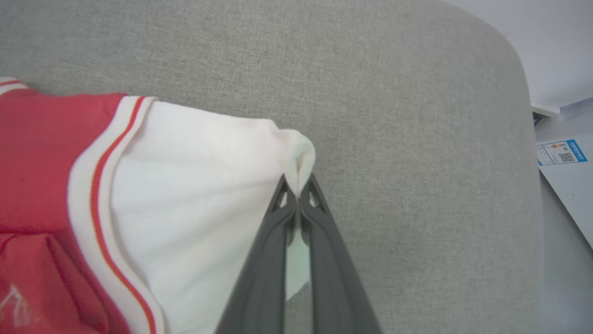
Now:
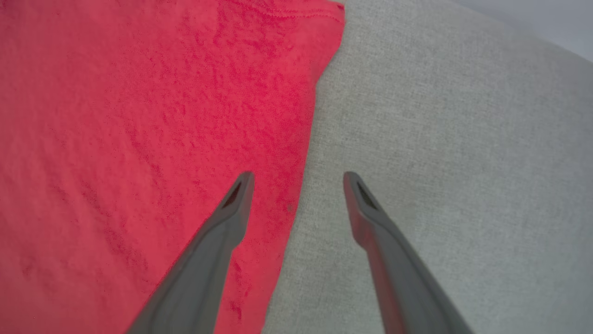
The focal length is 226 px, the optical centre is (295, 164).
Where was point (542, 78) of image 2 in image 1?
out of view
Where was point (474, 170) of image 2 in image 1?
[352, 68]
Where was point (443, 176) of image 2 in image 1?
[321, 74]
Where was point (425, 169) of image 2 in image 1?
[300, 67]
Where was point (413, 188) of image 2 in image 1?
[291, 85]
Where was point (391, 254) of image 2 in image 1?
on the gripper
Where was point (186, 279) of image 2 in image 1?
on the gripper
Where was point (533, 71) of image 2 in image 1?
out of view
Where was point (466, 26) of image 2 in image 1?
out of view
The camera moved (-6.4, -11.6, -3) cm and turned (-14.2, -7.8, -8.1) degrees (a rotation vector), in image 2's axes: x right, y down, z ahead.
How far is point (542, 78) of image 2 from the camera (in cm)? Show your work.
In image 1: out of view, so can't triangulate
Depth ≈ 18.6 cm
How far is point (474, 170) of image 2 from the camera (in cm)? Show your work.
In image 1: (352, 68)
Lens distortion: small
Without the rotation = (352, 68) rotated by (14.2, 7.8, 8.1) degrees = (419, -1)
Shift in y = -1 - 170 = -171 px
Pixels from centre = -1 - 164 = -165 px
Depth = (focal length · move down - pixels from centre · move ahead) / shift = (226 · (-11.6) - (-165) · (-3)) / (-171) = (-2621.6 - 495) / (-171) = -3116.6 / (-171) = 18.2 cm
